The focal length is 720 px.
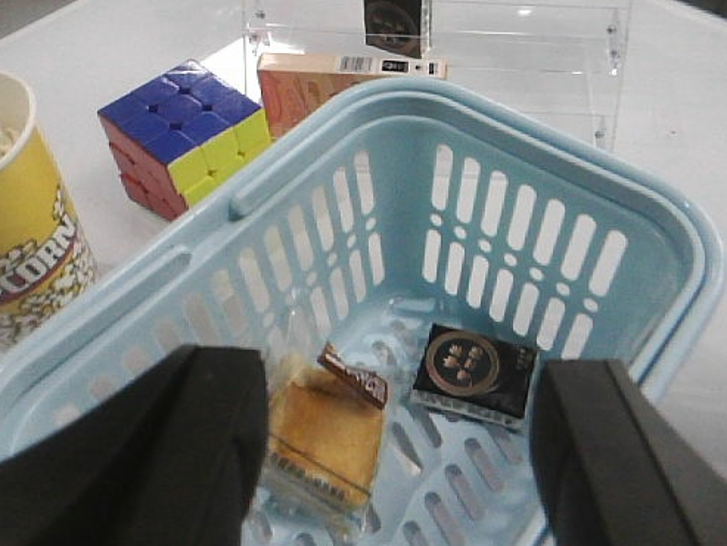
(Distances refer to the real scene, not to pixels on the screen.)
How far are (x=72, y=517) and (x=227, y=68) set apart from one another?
2.287 feet

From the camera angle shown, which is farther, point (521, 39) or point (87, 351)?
point (521, 39)

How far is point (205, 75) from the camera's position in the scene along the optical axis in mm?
573

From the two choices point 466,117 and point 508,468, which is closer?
point 466,117

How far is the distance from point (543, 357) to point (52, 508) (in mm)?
435

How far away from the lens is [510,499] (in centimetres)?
44.9

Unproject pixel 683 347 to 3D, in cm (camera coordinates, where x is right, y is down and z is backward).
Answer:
(13.6, 3.2, -30.3)

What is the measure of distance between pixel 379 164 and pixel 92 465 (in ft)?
1.230

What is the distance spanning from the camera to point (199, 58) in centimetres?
73.7

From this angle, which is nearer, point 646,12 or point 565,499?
point 565,499

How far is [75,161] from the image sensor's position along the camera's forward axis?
2.151 ft

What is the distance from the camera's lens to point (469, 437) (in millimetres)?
474

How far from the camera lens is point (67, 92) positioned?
0.714m

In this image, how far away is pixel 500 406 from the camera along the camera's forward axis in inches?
18.00

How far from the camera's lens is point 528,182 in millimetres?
401

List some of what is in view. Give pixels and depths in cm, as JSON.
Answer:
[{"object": "basket", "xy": [642, 230], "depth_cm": 36.1}, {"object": "tissue", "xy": [475, 374], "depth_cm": 47.0}, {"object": "bread", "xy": [325, 431], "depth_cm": 42.8}]

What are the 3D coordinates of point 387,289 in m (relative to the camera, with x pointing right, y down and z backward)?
(0.018, 0.012, -0.535)

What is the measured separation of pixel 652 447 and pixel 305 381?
1.149 feet
